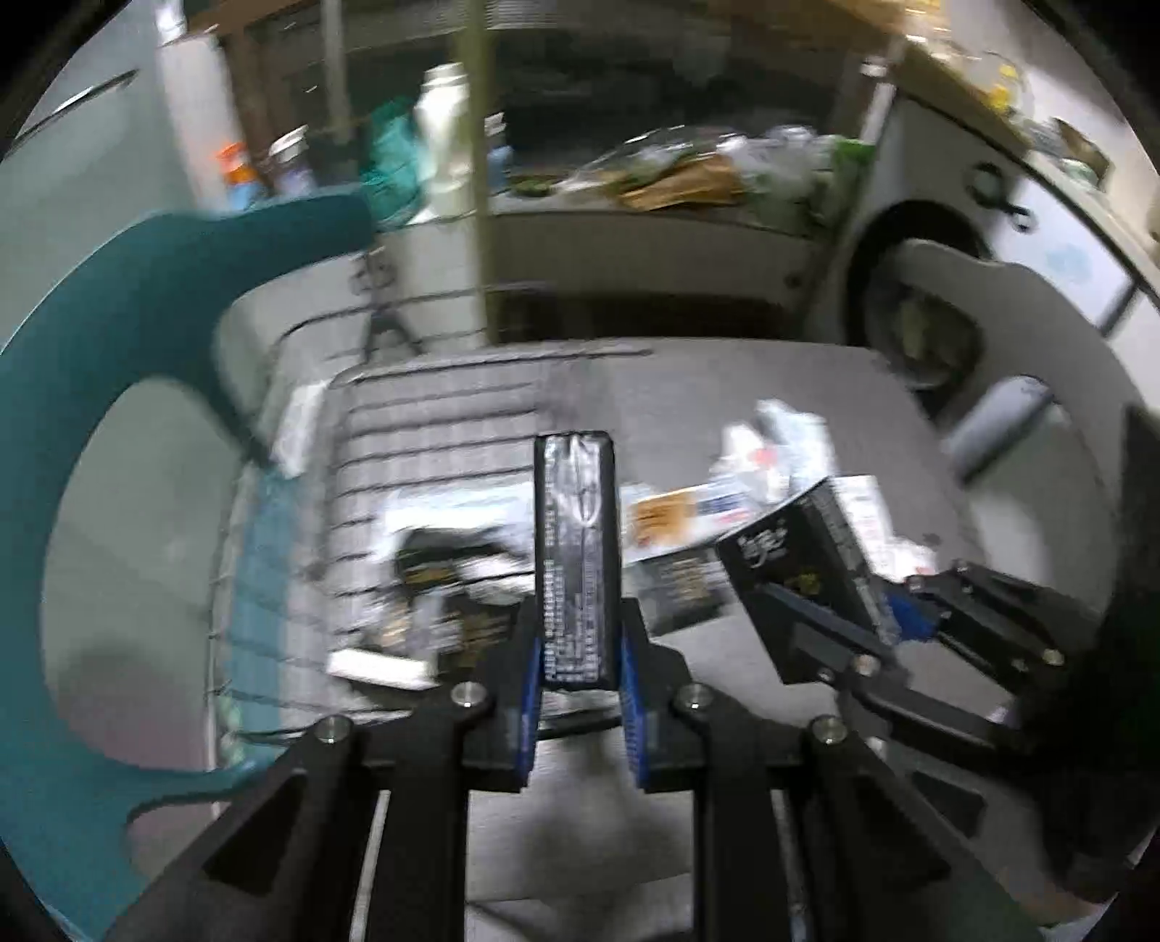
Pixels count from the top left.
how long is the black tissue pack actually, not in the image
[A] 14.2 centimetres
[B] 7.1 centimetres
B
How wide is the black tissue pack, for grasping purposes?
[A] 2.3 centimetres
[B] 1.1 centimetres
A
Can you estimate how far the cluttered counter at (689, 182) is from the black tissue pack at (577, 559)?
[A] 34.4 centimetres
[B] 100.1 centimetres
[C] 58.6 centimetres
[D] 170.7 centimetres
B
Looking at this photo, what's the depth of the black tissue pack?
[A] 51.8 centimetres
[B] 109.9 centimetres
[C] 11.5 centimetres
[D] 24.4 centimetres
C
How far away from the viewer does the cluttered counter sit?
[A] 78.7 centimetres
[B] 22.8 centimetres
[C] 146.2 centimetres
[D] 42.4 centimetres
A
